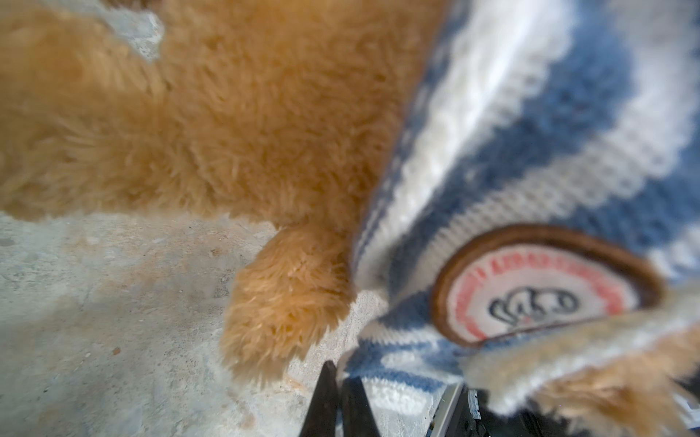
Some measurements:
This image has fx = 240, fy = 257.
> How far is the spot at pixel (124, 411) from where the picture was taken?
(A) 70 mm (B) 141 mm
(B)
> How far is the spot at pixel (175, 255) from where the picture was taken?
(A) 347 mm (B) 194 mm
(B)
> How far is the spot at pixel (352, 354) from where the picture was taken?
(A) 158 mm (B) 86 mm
(B)
